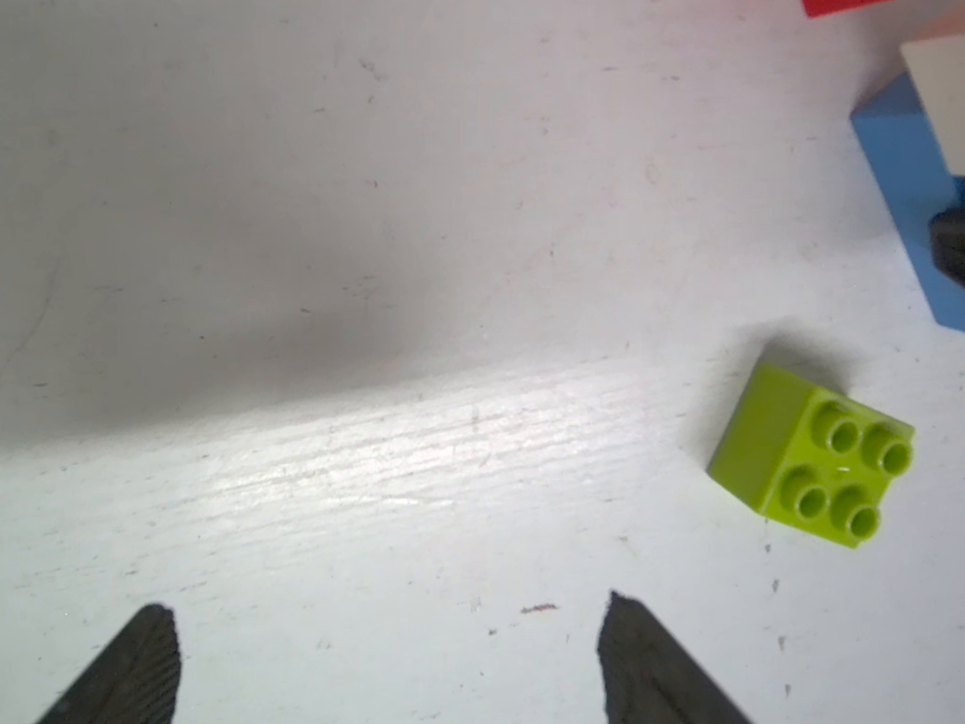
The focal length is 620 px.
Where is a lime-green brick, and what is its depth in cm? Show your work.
Location: (814, 455)
Endpoints: (783, 522), (840, 395)
Span in pixels = sqrt((840 - 783)^2 + (522 - 395)^2) = 139 px
Actual span: about 3.1 cm
Distance from the camera = focal length * actual span / span in pixels = 620 * 3.1 / 139 = 13.8 cm
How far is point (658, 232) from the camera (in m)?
0.148
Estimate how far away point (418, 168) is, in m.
0.136
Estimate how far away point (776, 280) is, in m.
0.156
